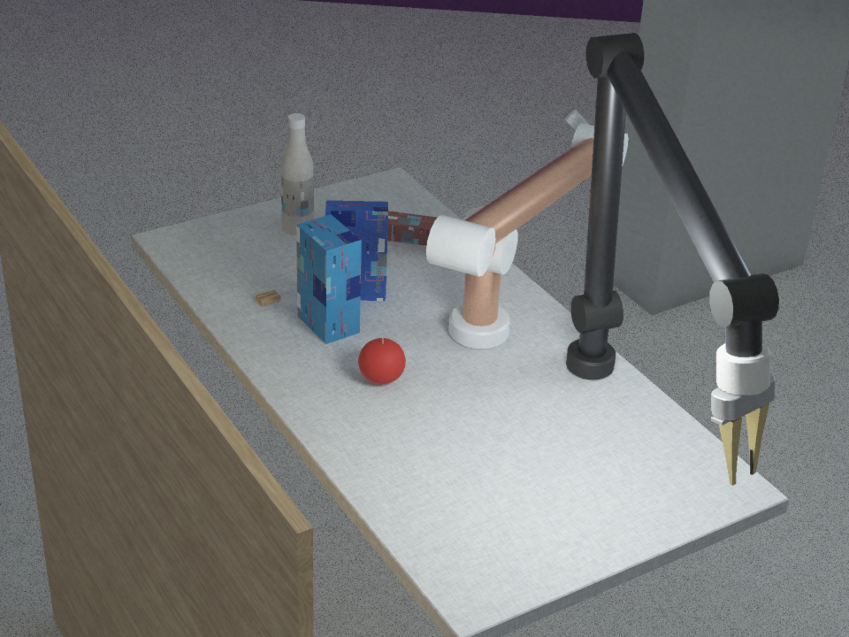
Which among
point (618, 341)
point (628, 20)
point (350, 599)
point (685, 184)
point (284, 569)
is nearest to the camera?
point (284, 569)

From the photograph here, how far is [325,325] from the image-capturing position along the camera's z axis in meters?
2.420

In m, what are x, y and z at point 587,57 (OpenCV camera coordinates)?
(0.242, -0.387, 2.165)

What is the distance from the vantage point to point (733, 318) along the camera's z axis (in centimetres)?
184.0

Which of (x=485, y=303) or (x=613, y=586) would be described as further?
(x=485, y=303)

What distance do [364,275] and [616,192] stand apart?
1.661 ft

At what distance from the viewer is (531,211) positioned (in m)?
2.385

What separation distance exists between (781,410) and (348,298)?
69.95 inches

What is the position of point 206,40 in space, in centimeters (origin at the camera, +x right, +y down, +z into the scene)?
(-83.7, -106.7, 559.1)

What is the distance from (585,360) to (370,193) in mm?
692

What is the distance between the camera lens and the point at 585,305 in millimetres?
2322

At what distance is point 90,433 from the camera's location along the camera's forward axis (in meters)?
2.359

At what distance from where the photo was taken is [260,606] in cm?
181.3

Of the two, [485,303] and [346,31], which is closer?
[485,303]

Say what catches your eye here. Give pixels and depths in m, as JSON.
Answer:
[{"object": "box", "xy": [328, 278], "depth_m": 2.369}, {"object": "block", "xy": [268, 297], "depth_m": 2.528}]

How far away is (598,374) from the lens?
7.810 ft

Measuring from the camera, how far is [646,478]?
219.2cm

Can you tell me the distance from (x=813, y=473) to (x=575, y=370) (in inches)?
56.97
